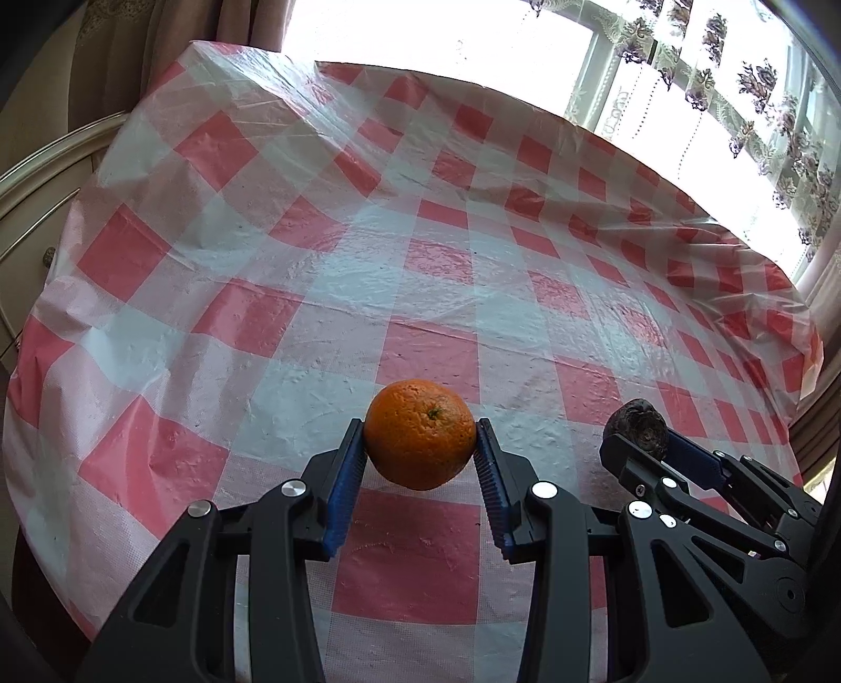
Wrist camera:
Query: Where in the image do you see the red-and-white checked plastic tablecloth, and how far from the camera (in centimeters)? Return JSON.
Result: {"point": [368, 252], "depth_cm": 25.1}
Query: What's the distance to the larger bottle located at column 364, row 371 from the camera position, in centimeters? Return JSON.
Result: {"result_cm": null}
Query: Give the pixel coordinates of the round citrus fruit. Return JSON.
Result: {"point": [421, 434]}
